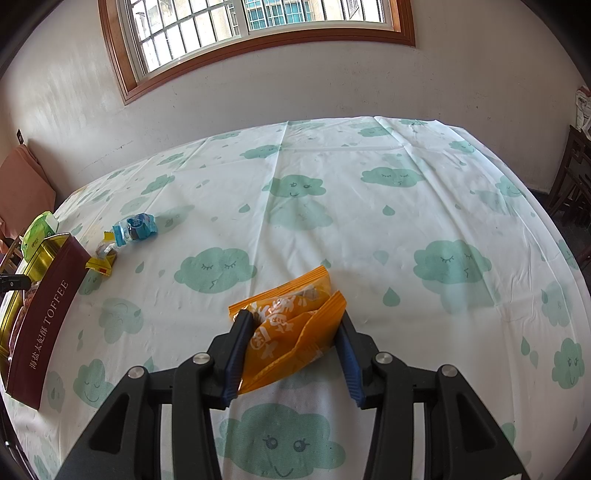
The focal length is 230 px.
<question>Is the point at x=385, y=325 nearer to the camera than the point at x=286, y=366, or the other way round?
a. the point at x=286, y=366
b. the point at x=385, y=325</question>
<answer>a</answer>
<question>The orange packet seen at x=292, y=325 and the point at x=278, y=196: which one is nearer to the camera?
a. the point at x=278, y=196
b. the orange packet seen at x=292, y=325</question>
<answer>b</answer>
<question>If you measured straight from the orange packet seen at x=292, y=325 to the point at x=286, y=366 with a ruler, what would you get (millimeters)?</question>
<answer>19 mm</answer>
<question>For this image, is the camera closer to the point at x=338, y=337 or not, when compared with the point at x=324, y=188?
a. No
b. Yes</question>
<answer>b</answer>
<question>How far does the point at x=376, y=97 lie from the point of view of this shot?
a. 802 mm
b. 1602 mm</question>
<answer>a</answer>
